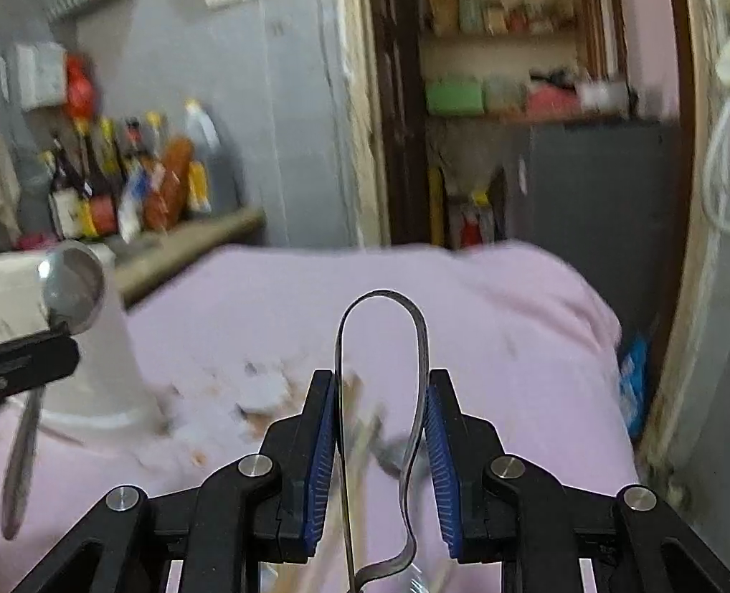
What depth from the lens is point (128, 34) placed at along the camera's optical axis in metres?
0.817

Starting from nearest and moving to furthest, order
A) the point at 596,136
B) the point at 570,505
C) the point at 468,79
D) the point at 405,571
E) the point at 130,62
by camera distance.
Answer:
the point at 570,505, the point at 405,571, the point at 130,62, the point at 596,136, the point at 468,79

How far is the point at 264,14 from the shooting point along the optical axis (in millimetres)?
738

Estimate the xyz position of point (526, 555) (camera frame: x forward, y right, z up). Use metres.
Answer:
(0.057, 0.025, -0.041)

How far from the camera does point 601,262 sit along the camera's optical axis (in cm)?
113.7

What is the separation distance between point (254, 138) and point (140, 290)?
43.6 cm

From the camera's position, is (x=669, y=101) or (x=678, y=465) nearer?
(x=678, y=465)

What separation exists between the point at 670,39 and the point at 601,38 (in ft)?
2.121

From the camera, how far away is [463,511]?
73 millimetres

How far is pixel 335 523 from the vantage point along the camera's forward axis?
20.6cm

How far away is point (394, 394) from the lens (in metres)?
0.307

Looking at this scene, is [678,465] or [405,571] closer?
[405,571]

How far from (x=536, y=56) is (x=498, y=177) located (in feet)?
2.286

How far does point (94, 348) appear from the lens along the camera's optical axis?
241mm

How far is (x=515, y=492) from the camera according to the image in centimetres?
7.2

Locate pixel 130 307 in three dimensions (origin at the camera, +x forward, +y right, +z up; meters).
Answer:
(0.551, -0.325, -0.019)

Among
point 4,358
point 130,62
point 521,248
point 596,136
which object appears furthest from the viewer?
point 596,136

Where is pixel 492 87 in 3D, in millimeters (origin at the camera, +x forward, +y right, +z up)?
(1778, 576, 938)

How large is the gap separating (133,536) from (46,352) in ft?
0.392

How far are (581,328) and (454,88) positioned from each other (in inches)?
67.56

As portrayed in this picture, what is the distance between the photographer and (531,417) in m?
0.259

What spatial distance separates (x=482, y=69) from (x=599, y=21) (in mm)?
622

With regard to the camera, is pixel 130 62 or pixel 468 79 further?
pixel 468 79
